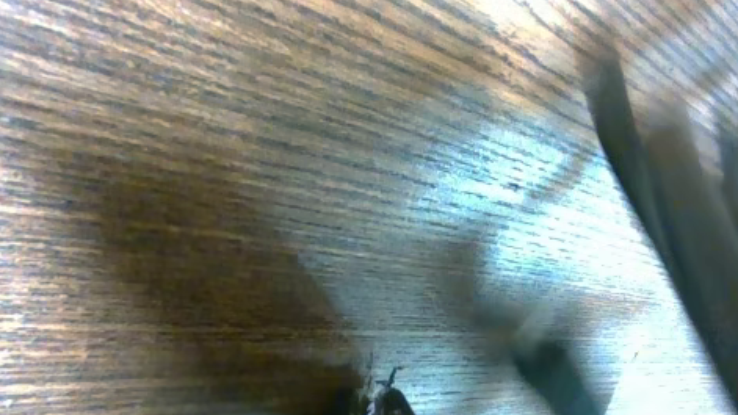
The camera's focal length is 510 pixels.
<question>For this image, determine the depth of the spot at pixel x=553, y=157. No need to be exact.</question>
<answer>about 4 in</answer>
<question>How far away does the spot at pixel x=278, y=77 sit from the point where this was shot? No need to be exact.</question>
<answer>about 3 in</answer>
<question>How far are the spot at pixel x=627, y=398 and the spot at pixel x=278, y=77 from each other? No need to be exact.</question>
<answer>about 6 in</answer>
<question>Figure out the depth difference between the spot at pixel x=704, y=90 and the closer spot at pixel x=163, y=237
No need to be exact.</question>
<answer>about 2 in</answer>
